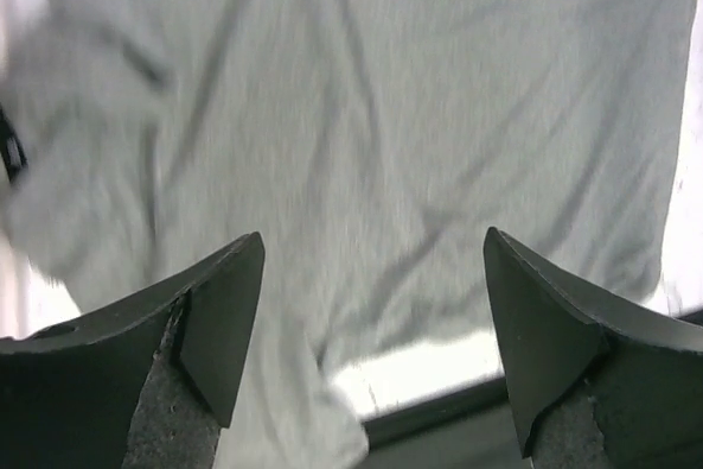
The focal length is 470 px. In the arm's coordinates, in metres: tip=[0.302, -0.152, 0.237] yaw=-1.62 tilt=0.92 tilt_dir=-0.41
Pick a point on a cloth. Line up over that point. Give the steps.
Cloth: at (365, 83)
Going straight down, the gripper lands at: (247, 201)
Gap right in the image ≈ 0.097 m
Gap up in the image ≈ 0.095 m
Image right, in the arm's axes = (cos(yaw), sin(yaw)) = (cos(-1.62), sin(-1.62)) = (-0.049, -0.999)
Image up, in the arm's axes = (-sin(yaw), cos(yaw)) = (0.999, -0.049)
Move = gap right * image right + gap up * image up = 0.097 * (-0.049, -0.999) + 0.095 * (0.999, -0.049) = (0.090, -0.102) m
Goal = tip + move = (0.302, -0.152) + (0.090, -0.102) = (0.392, -0.254) m
Distance to move = sqrt(0.090^2 + (-0.102)^2) = 0.136 m
Lined up already (within 0.02 m)? 0.136 >= 0.02, so no
